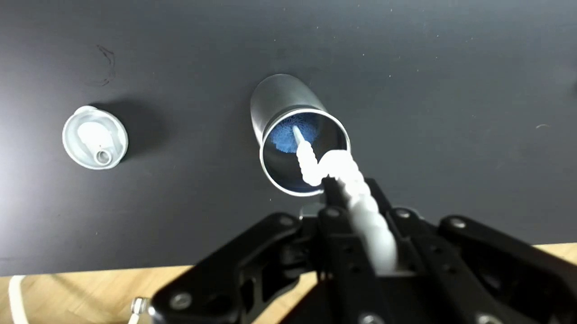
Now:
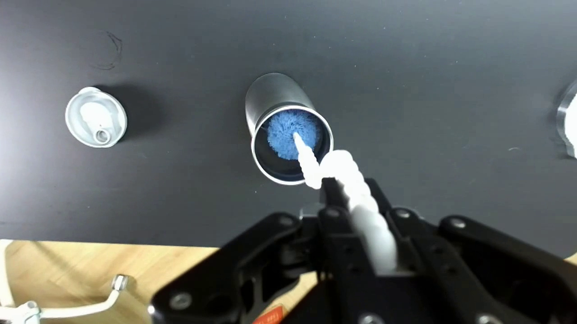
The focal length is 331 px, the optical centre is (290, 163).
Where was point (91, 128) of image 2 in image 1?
[91, 150]
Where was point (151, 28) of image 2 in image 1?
[143, 37]
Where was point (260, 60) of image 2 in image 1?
[262, 59]
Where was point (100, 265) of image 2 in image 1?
[117, 290]
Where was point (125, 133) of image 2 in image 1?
[126, 152]
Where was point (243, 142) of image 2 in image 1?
[251, 152]
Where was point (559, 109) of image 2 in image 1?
out of view
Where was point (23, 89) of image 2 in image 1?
[16, 115]
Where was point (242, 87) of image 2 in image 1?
[246, 90]
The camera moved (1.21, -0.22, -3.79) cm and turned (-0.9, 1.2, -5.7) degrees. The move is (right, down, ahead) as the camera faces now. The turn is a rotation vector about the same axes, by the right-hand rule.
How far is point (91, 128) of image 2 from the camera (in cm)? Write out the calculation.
In image 1: (91, 150)
Lens distortion: small
Corrected for the turn = (91, 150) rotated by (0.9, -1.2, 5.7) degrees = (84, 124)
Parallax in x = 84 - 91 = -7 px, too small to triangulate
Estimated depth ≈ 52.8 cm
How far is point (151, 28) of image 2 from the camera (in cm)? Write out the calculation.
In image 1: (143, 37)
Lens distortion: small
Corrected for the turn = (143, 37) rotated by (0.9, -1.2, 5.7) degrees = (147, 15)
Parallax in y = 15 - 28 = -13 px
Pixels from centre = 15 - 163 = -148 px
Depth = (focal length · move down - pixels from centre · move ahead) / parallax = (331 · (-0.22) - (-148) · (-3.79)) / (-13) = (-72.82 - 560.92) / (-13) = -633.74 / (-13) = 48.7 cm
